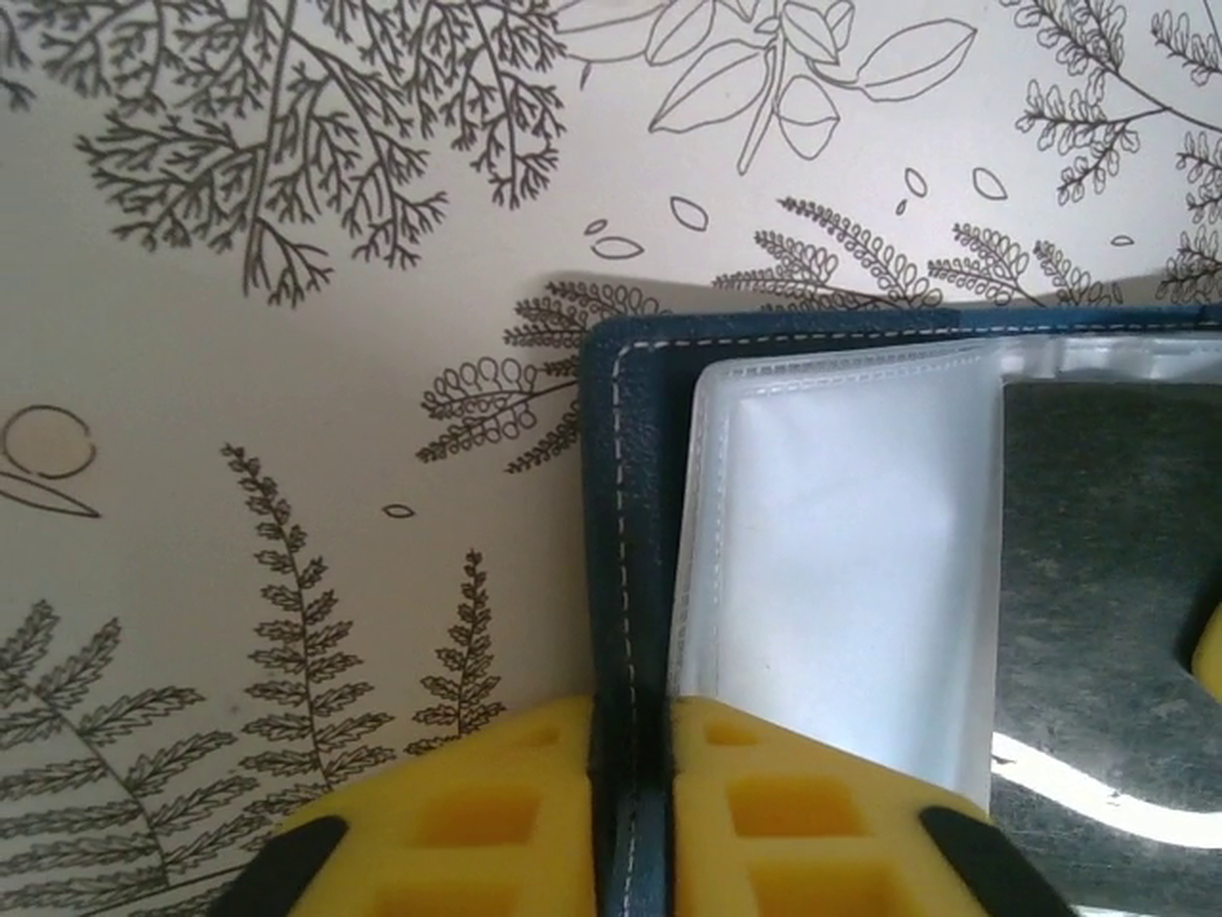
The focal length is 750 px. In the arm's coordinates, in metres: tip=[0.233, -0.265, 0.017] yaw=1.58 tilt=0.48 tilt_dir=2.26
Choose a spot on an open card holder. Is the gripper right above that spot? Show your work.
Open card holder: pixel (621, 478)
Where the gripper would land: (631, 732)
Gap right in the image ≈ -0.003 m
Gap up in the image ≈ 0.033 m
Image right, in the arm's axes = (cos(yaw), sin(yaw)) = (cos(1.58), sin(1.58)) = (-0.009, 1.000)
Image up, in the arm's axes = (-sin(yaw), cos(yaw)) = (-1.000, -0.009)
Move = gap right × image right + gap up × image up = -0.003 × (-0.009, 1.000) + 0.033 × (-1.000, -0.009) = (-0.033, -0.003) m
New position = tip + move = (0.233, -0.265) + (-0.033, -0.003) = (0.200, -0.268) m
Length of the move = √((-0.033)² + (-0.003)²) = 0.033 m
Lined up (within 0.02 m)? 0.033 ≥ 0.02, so no
